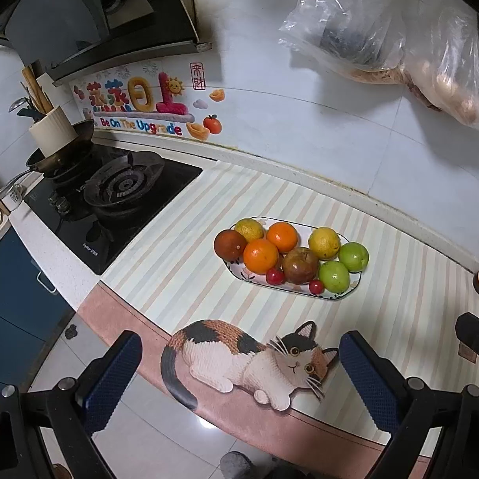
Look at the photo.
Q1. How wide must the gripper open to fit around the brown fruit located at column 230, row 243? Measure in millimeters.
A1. 53mm

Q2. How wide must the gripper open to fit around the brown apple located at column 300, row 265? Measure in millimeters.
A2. 63mm

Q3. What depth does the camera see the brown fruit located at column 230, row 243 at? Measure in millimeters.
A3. 410mm

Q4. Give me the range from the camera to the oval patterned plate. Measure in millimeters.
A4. 450mm

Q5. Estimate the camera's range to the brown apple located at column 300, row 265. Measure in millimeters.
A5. 395mm

